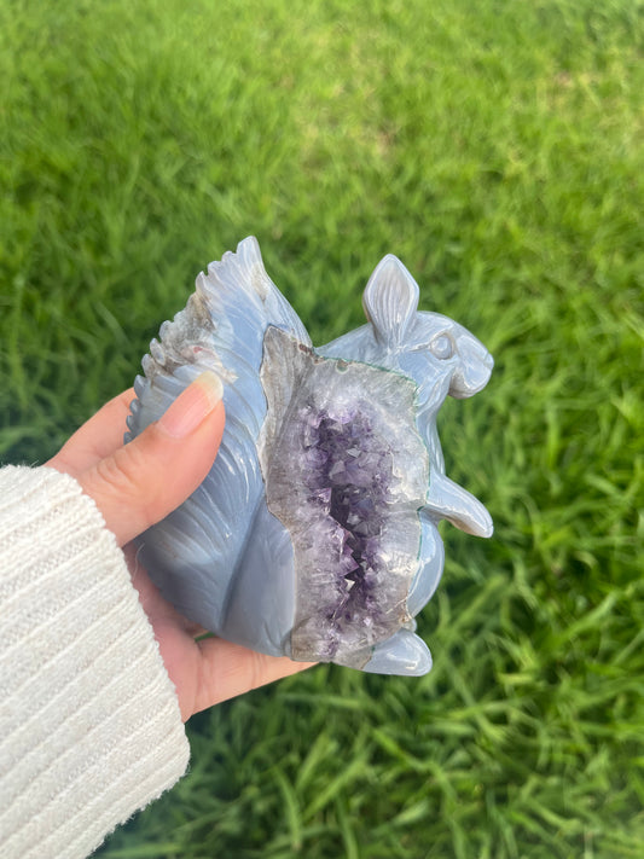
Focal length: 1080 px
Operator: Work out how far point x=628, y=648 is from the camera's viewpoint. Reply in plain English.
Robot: Depth: 46.9 cm.
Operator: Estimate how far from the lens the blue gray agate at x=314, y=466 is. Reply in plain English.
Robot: 35.4 cm, roughly.
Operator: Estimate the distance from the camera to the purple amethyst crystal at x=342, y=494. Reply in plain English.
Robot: Looks like 35.6 cm.
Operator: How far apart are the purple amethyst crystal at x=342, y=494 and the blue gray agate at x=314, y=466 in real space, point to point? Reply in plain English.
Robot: Estimated: 1.3 cm.
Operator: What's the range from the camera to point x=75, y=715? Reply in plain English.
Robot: Point x=75, y=715 sits about 33.2 cm away.
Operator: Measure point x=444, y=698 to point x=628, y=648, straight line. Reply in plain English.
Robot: approx 8.4 cm
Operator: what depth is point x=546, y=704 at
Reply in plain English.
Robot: 46.5 cm.
